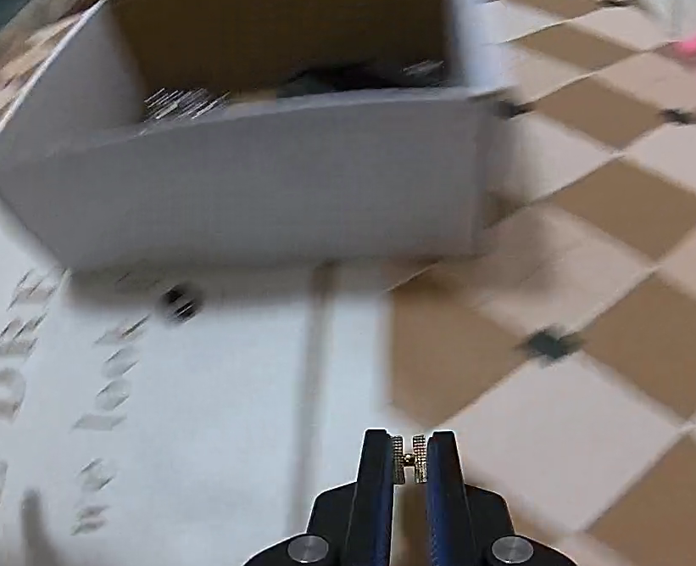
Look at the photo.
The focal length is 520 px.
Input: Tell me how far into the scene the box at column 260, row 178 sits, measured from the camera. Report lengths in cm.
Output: 15.1
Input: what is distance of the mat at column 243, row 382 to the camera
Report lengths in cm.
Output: 16.5
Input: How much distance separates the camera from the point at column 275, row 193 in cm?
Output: 15.6
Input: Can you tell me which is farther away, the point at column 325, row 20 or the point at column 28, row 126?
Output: point at column 325, row 20
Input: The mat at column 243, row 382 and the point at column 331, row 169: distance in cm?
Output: 7.3
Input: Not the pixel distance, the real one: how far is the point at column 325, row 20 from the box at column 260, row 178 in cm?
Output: 11.4
